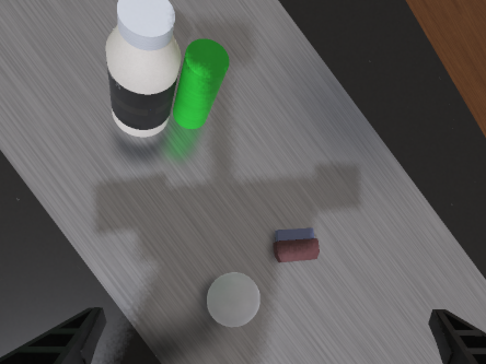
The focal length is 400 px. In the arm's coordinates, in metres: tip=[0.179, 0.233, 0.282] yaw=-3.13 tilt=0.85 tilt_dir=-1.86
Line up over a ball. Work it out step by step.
Ball: pixel (233, 300)
Spot straight below the gripper: (190, 306)
Gap right in the picture: about 0.024 m
Gap up in the picture: about 0.005 m
Picture right, in the arm's axes = (cos(yaw), sin(yaw)) = (cos(-3.13), sin(-3.13)) = (-1.000, -0.012)
Picture up, in the arm's axes = (-sin(yaw), cos(yaw)) = (0.012, -1.000)
Move = gap right * picture right + gap up * picture up = 0.024 * (-1.000, -0.012) + 0.005 * (0.012, -1.000) = (-0.024, -0.005) m
Goal = tip + move = (0.179, 0.233) + (-0.024, -0.005) = (0.155, 0.228) m
Distance to move = sqrt((-0.024)^2 + (-0.005)^2) = 0.025 m
Lined up before the move (within 0.02 m)? 0.025 >= 0.02, so no
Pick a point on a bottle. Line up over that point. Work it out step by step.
Bottle: pixel (142, 62)
Spot straight below the gripper: (190, 306)
Gap right in the picture: about -0.050 m
Gap up in the picture: about 0.139 m
Picture right, in the arm's axes = (cos(yaw), sin(yaw)) = (cos(-3.13), sin(-3.13)) = (-1.000, -0.012)
Picture up, in the arm's axes = (-sin(yaw), cos(yaw)) = (0.012, -1.000)
Move = gap right * picture right + gap up * picture up = -0.050 * (-1.000, -0.012) + 0.139 * (0.012, -1.000) = (0.052, -0.138) m
Goal = tip + move = (0.179, 0.233) + (0.052, -0.138) = (0.231, 0.095) m
Distance to move = sqrt(0.052^2 + (-0.138)^2) = 0.147 m
Lined up before the move (within 0.02 m)? 0.147 >= 0.02, so no
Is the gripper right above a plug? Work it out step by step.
Plug: pixel (296, 245)
Spot straight below the gripper: (190, 306)
Gap right in the picture: about 0.084 m
Gap up in the picture: about 0.049 m
Picture right, in the arm's axes = (cos(yaw), sin(yaw)) = (cos(-3.13), sin(-3.13)) = (-1.000, -0.012)
Picture up, in the arm's axes = (-sin(yaw), cos(yaw)) = (0.012, -1.000)
Move = gap right * picture right + gap up * picture up = 0.084 * (-1.000, -0.012) + 0.049 * (0.012, -1.000) = (-0.083, -0.050) m
Goal = tip + move = (0.179, 0.233) + (-0.083, -0.050) = (0.096, 0.183) m
Distance to move = sqrt((-0.083)^2 + (-0.050)^2) = 0.097 m
Lined up (within 0.02 m)? 0.097 >= 0.02, so no
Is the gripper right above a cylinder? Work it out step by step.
Cylinder: pixel (199, 82)
Spot straight below the gripper: (190, 306)
Gap right in the picture: about -0.013 m (measured parallel to the ground, though from here the point appears right of the landing spot)
Gap up in the picture: about 0.146 m
Picture right, in the arm's axes = (cos(yaw), sin(yaw)) = (cos(-3.13), sin(-3.13)) = (-1.000, -0.012)
Picture up, in the arm's axes = (-sin(yaw), cos(yaw)) = (0.012, -1.000)
Move = gap right * picture right + gap up * picture up = -0.013 * (-1.000, -0.012) + 0.146 * (0.012, -1.000) = (0.015, -0.146) m
Goal = tip + move = (0.179, 0.233) + (0.015, -0.146) = (0.194, 0.087) m
Distance to move = sqrt(0.015^2 + (-0.146)^2) = 0.147 m
Lined up (within 0.02 m)? 0.147 >= 0.02, so no
